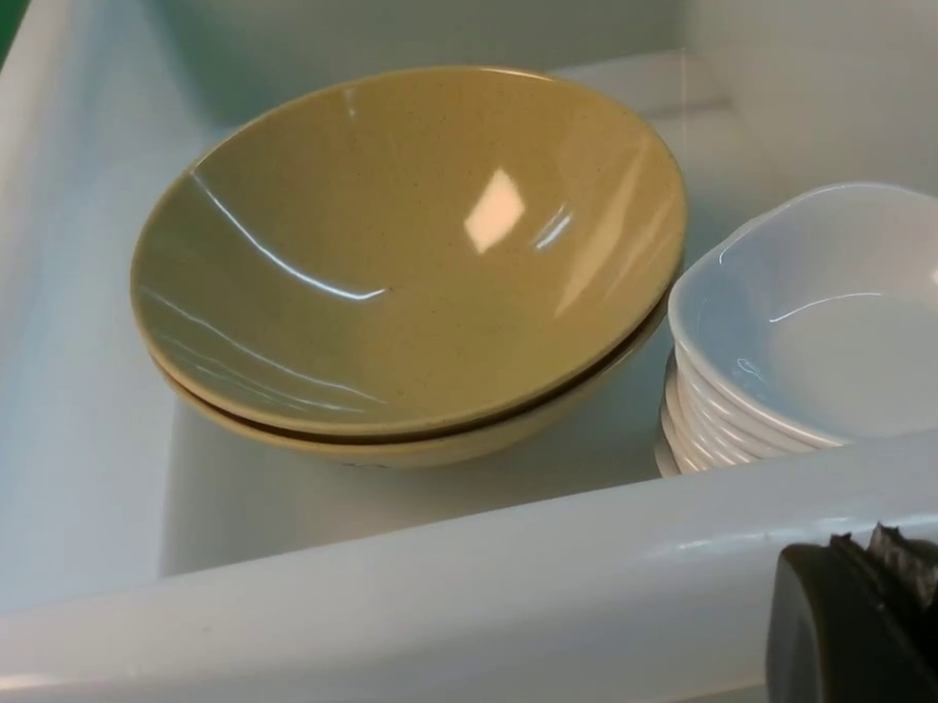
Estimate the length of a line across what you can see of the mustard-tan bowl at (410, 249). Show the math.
Real span: about 21.0 cm
Opposite edges: (137, 319), (682, 190)
Span in the image = sqrt((682 - 137)^2 + (319 - 190)^2) = 560 px
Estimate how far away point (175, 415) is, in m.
0.440
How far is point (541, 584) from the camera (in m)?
0.198
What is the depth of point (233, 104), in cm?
64.9
